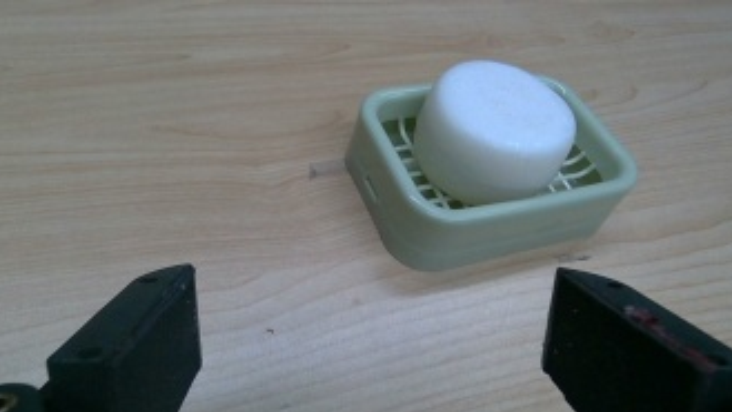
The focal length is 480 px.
After a left-right mirror of this image, would the round white soap bar near (497, 128) sit in the left or right half?

Left.

In a list sorted by increasing x-coordinate, would an object exactly at the image centre come before or after the round white soap bar near (497, 128)?

Before.

